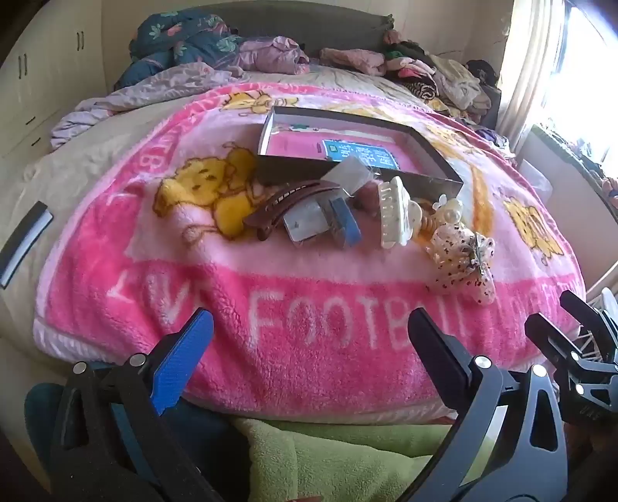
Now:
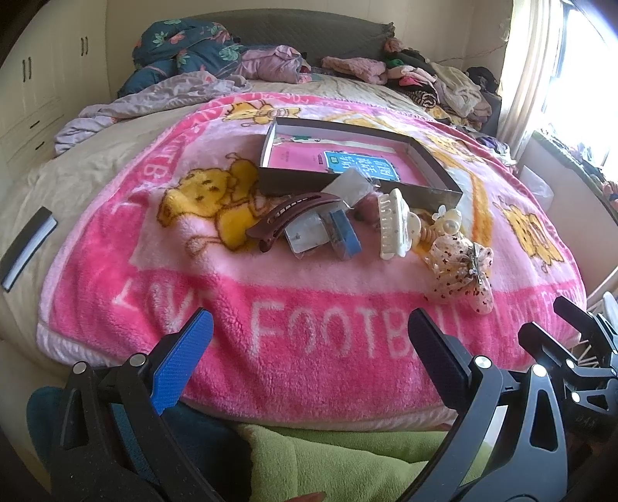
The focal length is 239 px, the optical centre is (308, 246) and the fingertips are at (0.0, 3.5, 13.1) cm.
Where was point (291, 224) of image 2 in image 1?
[289, 212]
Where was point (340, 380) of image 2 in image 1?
[341, 371]
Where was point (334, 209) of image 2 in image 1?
[334, 197]
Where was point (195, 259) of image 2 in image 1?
[192, 249]
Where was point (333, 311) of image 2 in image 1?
[333, 300]
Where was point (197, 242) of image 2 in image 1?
[193, 231]
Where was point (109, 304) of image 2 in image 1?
[104, 297]
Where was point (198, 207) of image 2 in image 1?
[195, 196]
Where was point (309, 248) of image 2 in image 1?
[308, 236]
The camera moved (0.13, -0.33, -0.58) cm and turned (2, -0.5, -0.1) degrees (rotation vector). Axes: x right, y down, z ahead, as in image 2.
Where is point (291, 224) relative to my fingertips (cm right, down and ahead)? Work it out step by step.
In image 1: (289, 212)
Lens distortion: small
Corrected for the turn = (289, 212) rotated by (-2, 0.5, 0.1) degrees = (291, 220)
Disparity in y = 220 - 224 = -4 px, too small to triangulate
Depth ≈ 25.1 cm
Right of the camera = (x - centre x) × depth / focal length = (291 - 308) × 25.1 / 239 = -1.8 cm
Down from the camera = (y - centre y) × depth / focal length = (224 - 246) × 25.1 / 239 = -2.3 cm
Offset = (right, down, depth) - fingertips = (-1.8, -2.3, 25.1) - (0.0, 3.5, 13.1) = (-1.8, -5.8, 12.0) cm
Between the fingers? no
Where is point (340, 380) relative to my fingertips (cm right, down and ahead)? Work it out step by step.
In image 1: (341, 371)
Lens distortion: too large to triangulate
Depth ≈ 17.5 cm
Right of the camera ≈ 2.7 cm
Down from the camera ≈ 11.1 cm
Offset = (right, down, depth) - fingertips = (2.7, 11.1, 17.5) - (0.0, 3.5, 13.1) = (2.7, 7.6, 4.4) cm
Between the fingers? no
